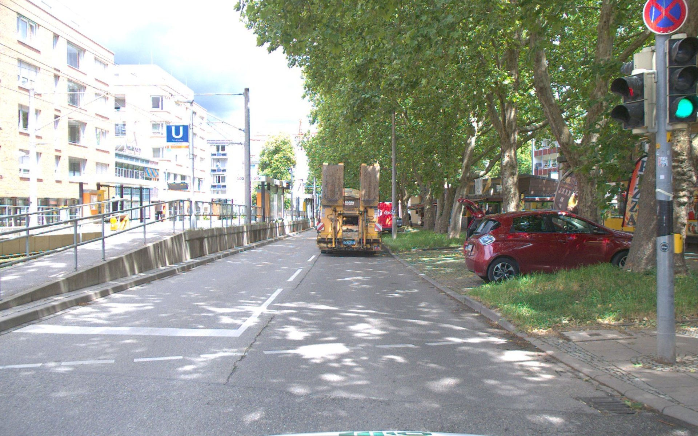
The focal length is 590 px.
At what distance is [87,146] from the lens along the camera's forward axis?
154ft

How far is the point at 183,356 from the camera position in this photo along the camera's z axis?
6.49 m

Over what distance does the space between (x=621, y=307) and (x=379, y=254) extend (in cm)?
1622

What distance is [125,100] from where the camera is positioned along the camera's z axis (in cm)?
6904

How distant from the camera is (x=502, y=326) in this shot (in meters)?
8.59

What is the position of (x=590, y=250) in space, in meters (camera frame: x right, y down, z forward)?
(5.02, 0.74, 12.51)

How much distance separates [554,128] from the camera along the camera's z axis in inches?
618

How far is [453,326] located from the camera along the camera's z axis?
871 cm

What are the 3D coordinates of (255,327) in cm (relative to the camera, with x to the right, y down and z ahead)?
(-141, 152, 827)

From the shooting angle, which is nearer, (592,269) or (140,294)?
(592,269)

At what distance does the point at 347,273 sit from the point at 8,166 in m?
29.3

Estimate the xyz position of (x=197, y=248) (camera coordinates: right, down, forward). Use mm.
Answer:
(-5017, 1044, 18690)

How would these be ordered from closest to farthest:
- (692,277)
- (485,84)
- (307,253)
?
(692,277), (485,84), (307,253)

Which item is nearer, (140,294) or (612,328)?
(612,328)

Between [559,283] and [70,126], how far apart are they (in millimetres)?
46048

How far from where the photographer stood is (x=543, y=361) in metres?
6.59

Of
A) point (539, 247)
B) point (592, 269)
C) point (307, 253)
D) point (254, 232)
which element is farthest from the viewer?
point (254, 232)

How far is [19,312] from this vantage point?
27.1 ft

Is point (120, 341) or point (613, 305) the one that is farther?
point (613, 305)

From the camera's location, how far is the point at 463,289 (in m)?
12.7

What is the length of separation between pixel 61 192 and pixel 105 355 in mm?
40756

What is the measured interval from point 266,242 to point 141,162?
117ft

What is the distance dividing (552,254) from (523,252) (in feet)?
1.95
